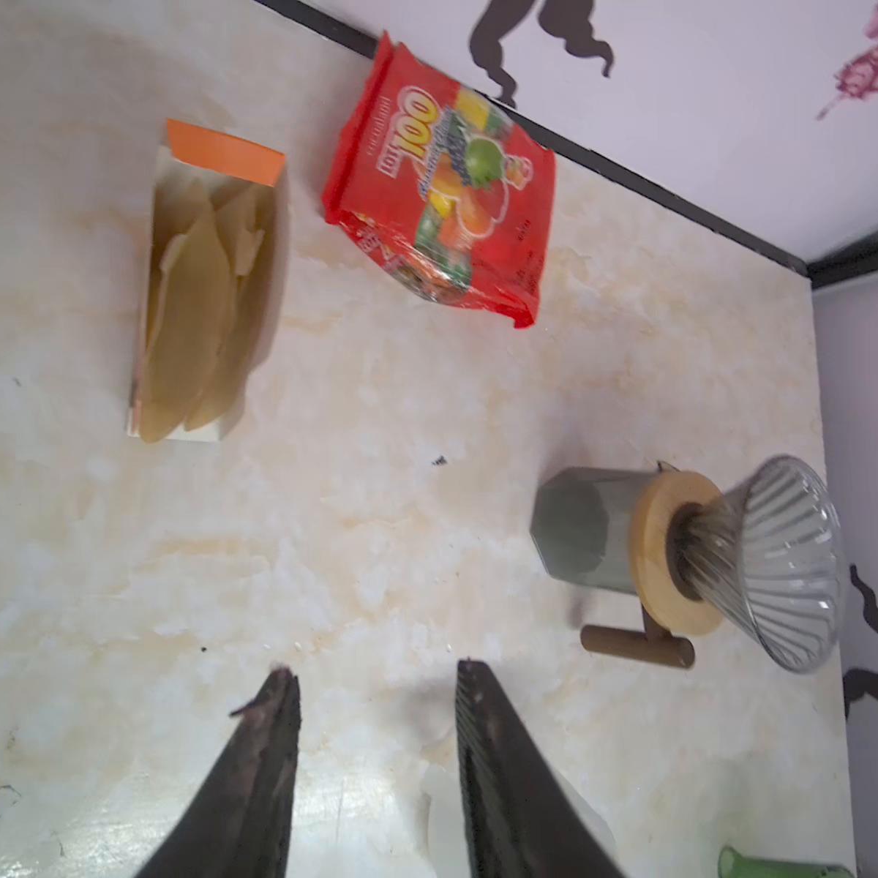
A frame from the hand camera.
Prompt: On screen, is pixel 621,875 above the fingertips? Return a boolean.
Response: false

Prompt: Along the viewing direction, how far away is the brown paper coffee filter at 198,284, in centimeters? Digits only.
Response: 22.7

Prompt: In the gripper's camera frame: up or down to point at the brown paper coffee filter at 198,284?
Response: up

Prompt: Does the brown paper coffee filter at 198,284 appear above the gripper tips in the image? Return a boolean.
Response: true

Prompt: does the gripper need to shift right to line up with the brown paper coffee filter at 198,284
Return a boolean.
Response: false

